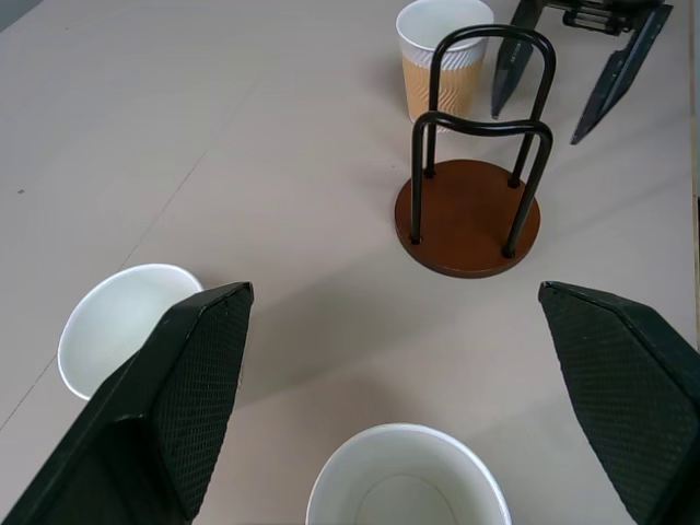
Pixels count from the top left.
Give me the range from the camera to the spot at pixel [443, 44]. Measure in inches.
Around 10 in.
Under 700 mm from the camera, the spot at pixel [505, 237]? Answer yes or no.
Yes
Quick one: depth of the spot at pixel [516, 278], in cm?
The spot at pixel [516, 278] sits about 30 cm away.
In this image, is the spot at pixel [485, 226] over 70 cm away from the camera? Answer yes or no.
No
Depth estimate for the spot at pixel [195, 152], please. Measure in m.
Roughly 0.39 m from the viewpoint.
